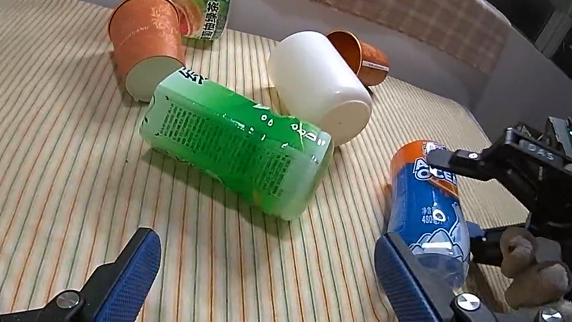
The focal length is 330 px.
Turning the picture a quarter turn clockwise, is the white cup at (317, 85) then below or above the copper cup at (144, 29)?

below

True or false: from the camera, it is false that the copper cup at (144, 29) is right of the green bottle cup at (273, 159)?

true

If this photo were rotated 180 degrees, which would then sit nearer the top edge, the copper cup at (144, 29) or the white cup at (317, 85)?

the white cup

